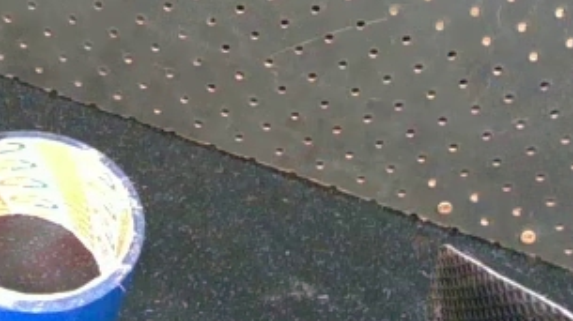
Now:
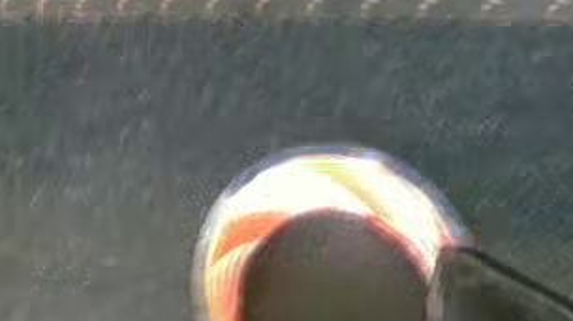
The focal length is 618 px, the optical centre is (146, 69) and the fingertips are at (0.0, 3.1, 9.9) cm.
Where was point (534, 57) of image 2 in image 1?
[225, 171]
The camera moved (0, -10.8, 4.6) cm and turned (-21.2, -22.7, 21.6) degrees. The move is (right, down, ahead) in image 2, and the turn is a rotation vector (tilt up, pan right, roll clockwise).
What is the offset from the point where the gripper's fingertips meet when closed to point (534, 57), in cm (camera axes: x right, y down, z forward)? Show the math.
Match in image 1: (225, 171)
Lens distortion: small
Corrected for the turn = (225, 171) rotated by (21.2, 22.7, -21.6) degrees = (496, -156)
Shift in y = -156 - 57 = -213 px
Pixels from centre = -156 - 69 = -225 px
Depth = (focal length * move down - pixels from centre * move ahead) / shift = (618 * (-10.8) - (-225) * 4.6) / (-213) = (-6674.4 - (-1035)) / (-213) = -5639.4 / (-213) = 26.5 cm
Right of the camera: about 16.8 cm
Down from the camera: about -0.6 cm
Offset = (right, down, depth) - fingertips = (16.8, -0.6, 26.5) - (0.0, 3.1, 9.9) = (16.8, -3.7, 16.6) cm
Between the fingers? no
